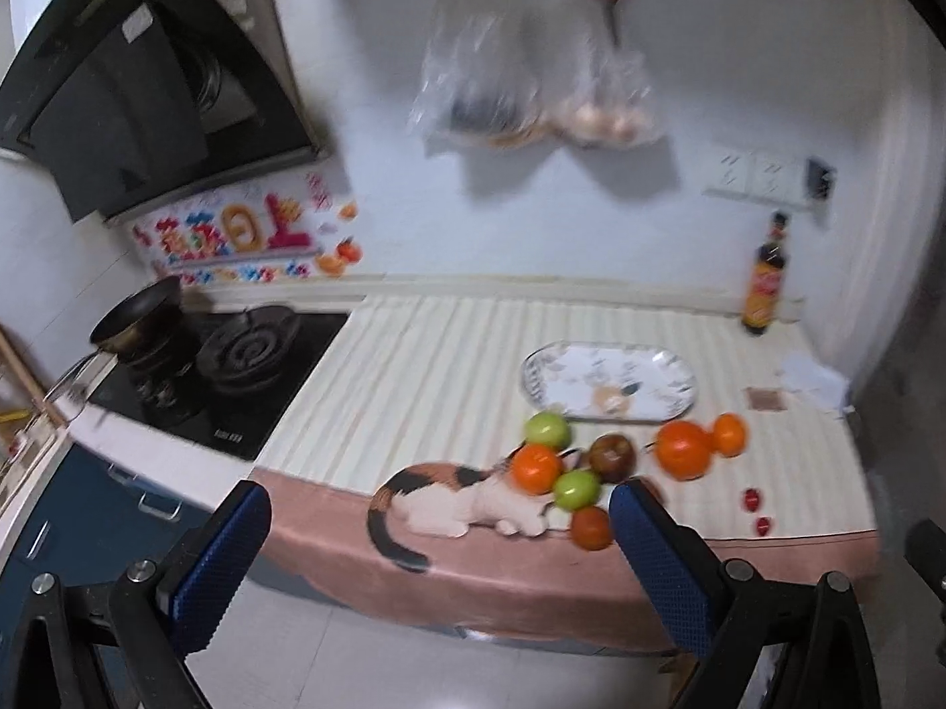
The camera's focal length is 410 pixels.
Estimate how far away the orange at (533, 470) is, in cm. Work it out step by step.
Actual size ~ 6.0 cm
Endpoints: (522, 489), (548, 447)
Size in the image = sqrt((548 - 522)**2 + (489 - 447)**2) = 49 px
Distance from the camera = focal length * actual size / size in the image = 410 * 6.0 / 49 = 50.2 cm
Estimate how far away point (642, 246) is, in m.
0.673
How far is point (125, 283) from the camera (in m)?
1.021
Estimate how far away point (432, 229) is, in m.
0.776
